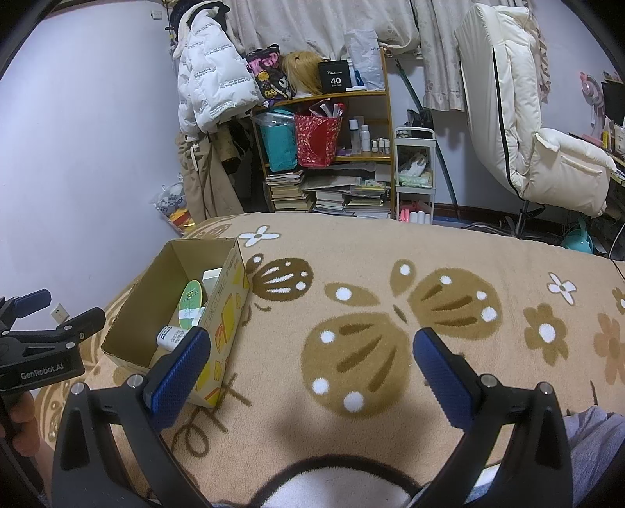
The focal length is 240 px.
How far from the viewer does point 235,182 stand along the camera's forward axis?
50.43 inches

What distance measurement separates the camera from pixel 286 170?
1.190 m

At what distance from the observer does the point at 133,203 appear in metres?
1.042

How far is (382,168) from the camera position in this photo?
3.617 feet

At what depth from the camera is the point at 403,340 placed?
0.986 feet

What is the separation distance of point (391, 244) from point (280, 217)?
0.310 meters

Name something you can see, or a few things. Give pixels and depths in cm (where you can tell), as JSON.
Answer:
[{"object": "blanket", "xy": [391, 281], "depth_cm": 39.0}, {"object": "cream padded chair", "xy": [520, 117]}, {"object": "open cardboard box", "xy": [231, 297], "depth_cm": 34.2}]

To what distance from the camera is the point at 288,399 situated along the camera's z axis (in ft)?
0.855

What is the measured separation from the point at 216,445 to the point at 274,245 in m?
0.407

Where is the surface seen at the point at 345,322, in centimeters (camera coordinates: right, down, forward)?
(5.1, 9.2, 34.4)

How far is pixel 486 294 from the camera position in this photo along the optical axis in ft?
1.048

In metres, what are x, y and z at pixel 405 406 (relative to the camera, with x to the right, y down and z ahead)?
(0.110, 0.171, 0.228)

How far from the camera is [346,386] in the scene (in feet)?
0.873

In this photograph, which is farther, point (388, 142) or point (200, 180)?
point (200, 180)

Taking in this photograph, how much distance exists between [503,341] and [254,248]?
1.661 feet

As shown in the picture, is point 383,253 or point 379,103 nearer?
point 383,253

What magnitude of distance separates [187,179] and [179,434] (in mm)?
1245

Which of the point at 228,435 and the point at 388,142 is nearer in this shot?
the point at 228,435
